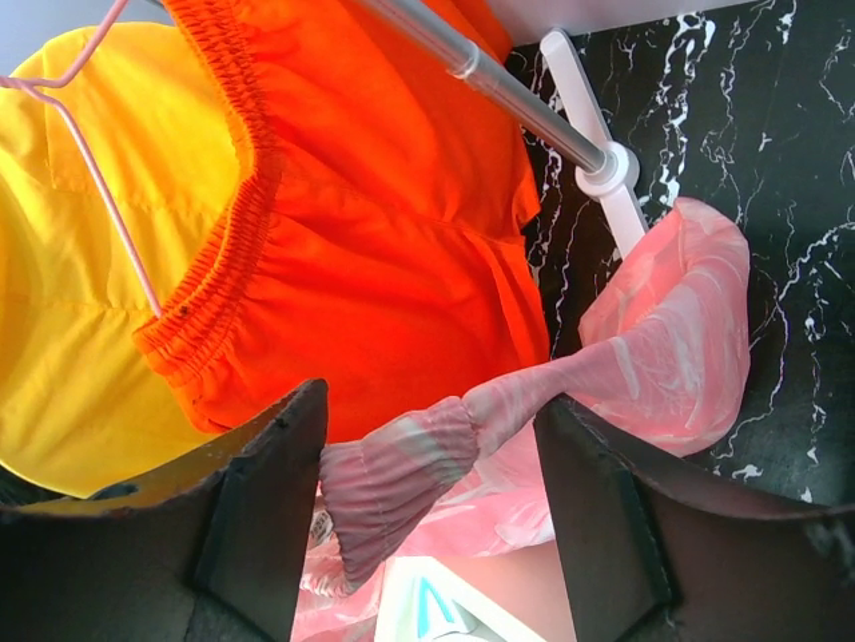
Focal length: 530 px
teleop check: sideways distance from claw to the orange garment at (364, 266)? left by 5.2 cm
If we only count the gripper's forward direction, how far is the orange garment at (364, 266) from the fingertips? ~22.7 cm
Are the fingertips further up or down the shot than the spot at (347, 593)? up
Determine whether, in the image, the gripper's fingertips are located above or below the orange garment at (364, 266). below
